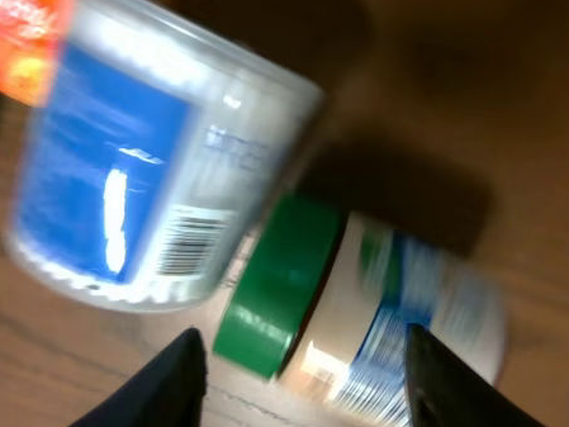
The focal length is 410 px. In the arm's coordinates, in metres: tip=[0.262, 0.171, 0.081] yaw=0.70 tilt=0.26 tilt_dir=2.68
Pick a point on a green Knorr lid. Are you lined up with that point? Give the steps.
Green Knorr lid: pixel (266, 311)
Going straight down, the gripper lands at: (305, 319)
Gap right in the image ~ -0.011 m
Gap up in the image ~ 0.003 m
Image right, in the arm's axes = (cos(yaw), sin(yaw)) = (cos(0.70), sin(0.70)) = (0.765, 0.644)
Image up, in the arm's axes = (-sin(yaw), cos(yaw)) = (-0.644, 0.765)
Move = gap right * image right + gap up * image up = -0.011 * (0.765, 0.644) + 0.003 * (-0.644, 0.765) = (-0.010, -0.005) m
Target = tip + move = (0.262, 0.171) + (-0.010, -0.005) = (0.252, 0.166) m
Length of the move = sqrt((-0.010)**2 + (-0.005)**2) = 0.011 m
Lined up (within 0.02 m)? 0.011 < 0.02, so yes
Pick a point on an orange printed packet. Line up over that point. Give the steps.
Orange printed packet: pixel (13, 17)
Going straight down, the gripper lands at: (305, 319)
Gap right in the image ~ -0.109 m
Gap up in the image ~ 0.094 m
Image right, in the arm's axes = (cos(yaw), sin(yaw)) = (cos(0.70), sin(0.70)) = (0.765, 0.644)
Image up, in the arm's axes = (-sin(yaw), cos(yaw)) = (-0.644, 0.765)
Move = gap right * image right + gap up * image up = -0.109 * (0.765, 0.644) + 0.094 * (-0.644, 0.765) = (-0.144, 0.002) m
Target = tip + move = (0.262, 0.171) + (-0.144, 0.002) = (0.118, 0.173) m
Length of the move = sqrt((-0.144)**2 + 0.002**2) = 0.144 m
Lined up already (within 0.02 m)? 0.144 >= 0.02, so no
